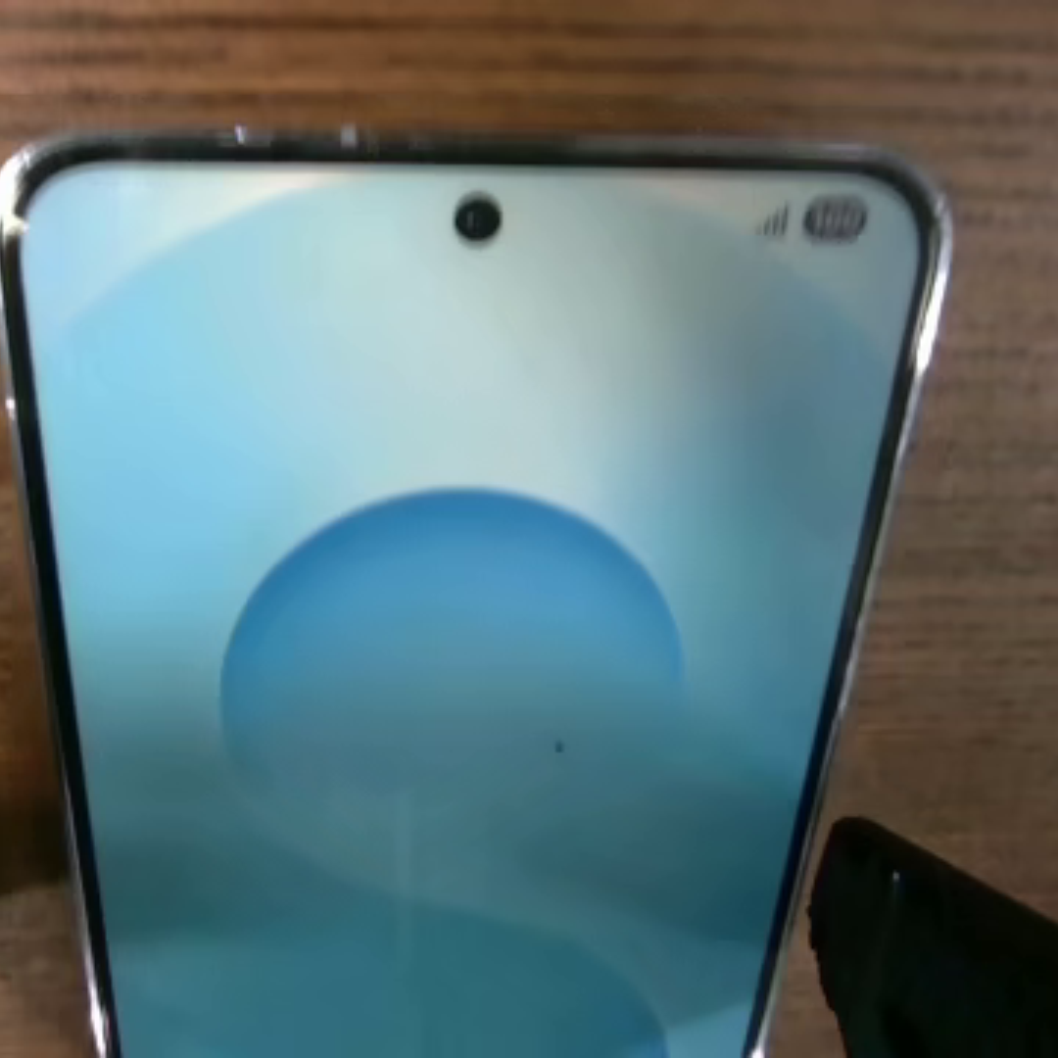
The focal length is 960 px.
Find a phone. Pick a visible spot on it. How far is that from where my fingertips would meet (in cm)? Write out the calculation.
Where the fingertips would meet: pixel (381, 869), depth ≈ 9.5 cm
Phone: pixel (462, 395), depth ≈ 7.7 cm
Ahead = object depth − fingertip depth = 7.7 − 9.5 = -1.8 cm
Right of the fingertips ≈ 0.7 cm
Down from the fingertips ≈ -4.5 cm
Straight-line distance = √(ahead² + right² + down²) = √((-1.8)² + 0.7² + (-4.5)²) = 4.9 cm
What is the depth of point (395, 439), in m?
0.078
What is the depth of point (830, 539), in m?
0.085
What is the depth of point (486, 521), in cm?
8.2
